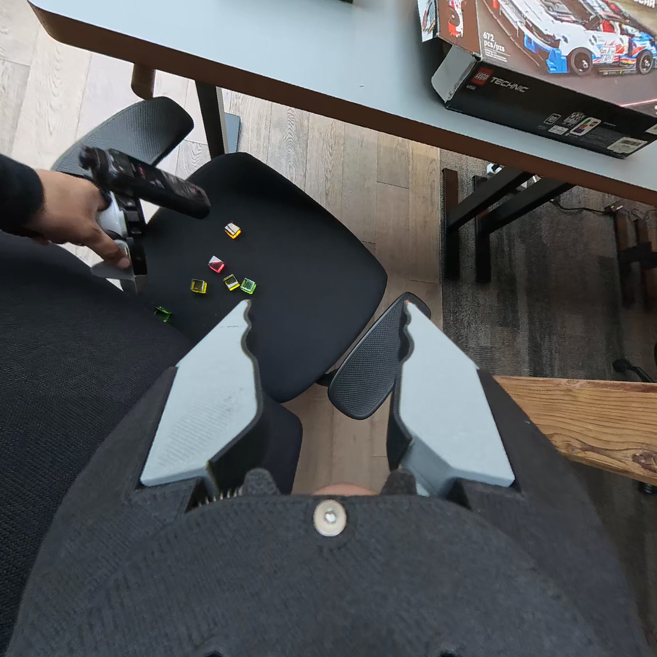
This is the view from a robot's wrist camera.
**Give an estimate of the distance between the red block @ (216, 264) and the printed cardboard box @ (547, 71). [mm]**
626 millimetres

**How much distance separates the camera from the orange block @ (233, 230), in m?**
0.603 metres

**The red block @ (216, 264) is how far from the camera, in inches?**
23.6 inches

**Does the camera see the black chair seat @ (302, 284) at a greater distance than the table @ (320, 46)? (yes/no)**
yes

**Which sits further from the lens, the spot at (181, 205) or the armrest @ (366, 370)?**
the armrest @ (366, 370)

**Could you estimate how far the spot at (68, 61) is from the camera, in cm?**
100.8 centimetres

